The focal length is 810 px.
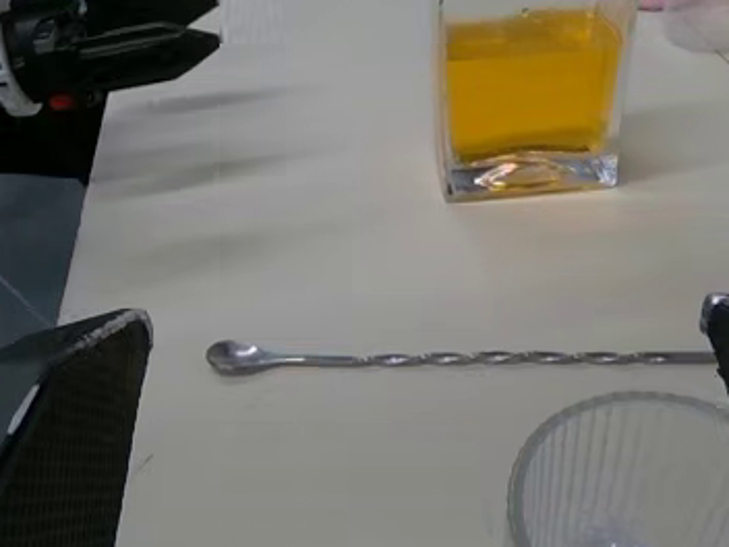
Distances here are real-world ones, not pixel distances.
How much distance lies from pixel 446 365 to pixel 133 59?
214 mm

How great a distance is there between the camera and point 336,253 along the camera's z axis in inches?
15.60

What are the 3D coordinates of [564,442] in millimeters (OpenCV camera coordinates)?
(49, 41, 199)

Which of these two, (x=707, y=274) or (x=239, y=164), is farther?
(x=239, y=164)

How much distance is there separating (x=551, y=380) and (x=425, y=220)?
0.120 metres

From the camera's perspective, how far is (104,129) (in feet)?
1.642

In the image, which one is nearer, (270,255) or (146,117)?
(270,255)

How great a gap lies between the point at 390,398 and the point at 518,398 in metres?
0.050

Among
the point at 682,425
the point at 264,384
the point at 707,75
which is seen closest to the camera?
the point at 682,425

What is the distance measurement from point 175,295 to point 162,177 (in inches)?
4.05

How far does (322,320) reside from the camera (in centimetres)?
36.2

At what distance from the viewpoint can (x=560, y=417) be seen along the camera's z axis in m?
0.200

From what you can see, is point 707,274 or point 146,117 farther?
point 146,117

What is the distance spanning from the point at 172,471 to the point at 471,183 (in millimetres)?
207

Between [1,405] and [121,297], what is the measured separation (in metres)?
0.325

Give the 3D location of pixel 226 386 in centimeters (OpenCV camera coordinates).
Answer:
(-5.7, 4.6, 33.5)

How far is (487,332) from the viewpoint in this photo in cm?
34.8

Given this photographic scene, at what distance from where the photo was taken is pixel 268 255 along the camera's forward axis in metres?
0.398

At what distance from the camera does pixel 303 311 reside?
0.366 m

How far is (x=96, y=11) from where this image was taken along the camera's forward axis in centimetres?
45.4

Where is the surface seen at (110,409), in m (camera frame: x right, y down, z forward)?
(-0.027, 0.014, 0.085)

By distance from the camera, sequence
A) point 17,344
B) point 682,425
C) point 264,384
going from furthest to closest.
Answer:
point 264,384, point 682,425, point 17,344

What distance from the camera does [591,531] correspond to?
218 mm
